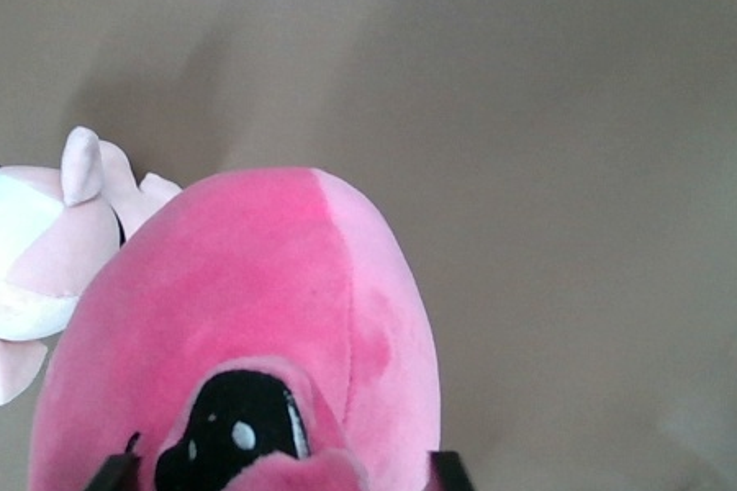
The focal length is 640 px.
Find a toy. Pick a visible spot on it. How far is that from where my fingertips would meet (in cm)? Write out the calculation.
Where the fingertips would meet: pixel (283, 473), depth: about 16.4 cm
Toy: pixel (271, 323), depth: about 17.4 cm
Ahead = object depth - fingertip depth = 17.4 - 16.4 = 1.0 cm
Right of the fingertips: about -0.4 cm
Down from the fingertips: about -3.8 cm
Straight-line distance = sqrt(ahead^2 + right^2 + down^2) = sqrt(1.0^2 + (-0.4)^2 + (-3.8)^2) = 3.9 cm
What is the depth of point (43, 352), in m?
0.41
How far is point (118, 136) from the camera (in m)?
0.49
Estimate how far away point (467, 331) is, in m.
0.55
